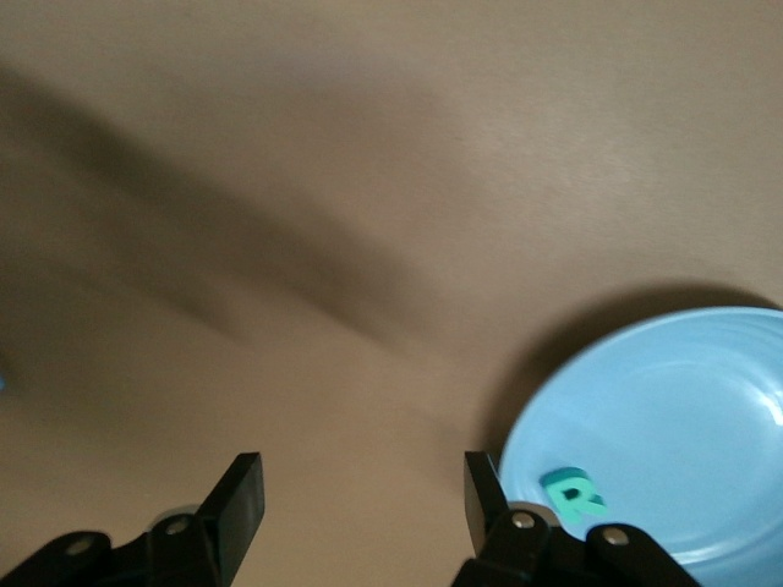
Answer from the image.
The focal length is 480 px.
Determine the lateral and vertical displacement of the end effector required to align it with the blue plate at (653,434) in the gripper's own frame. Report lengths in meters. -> Aligning the claw with the blue plate at (653,434) in gripper coordinates takes 0.150 m to the right and 0.024 m down.
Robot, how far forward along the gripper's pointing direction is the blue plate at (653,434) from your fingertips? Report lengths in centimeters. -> The blue plate at (653,434): 8.2 cm.
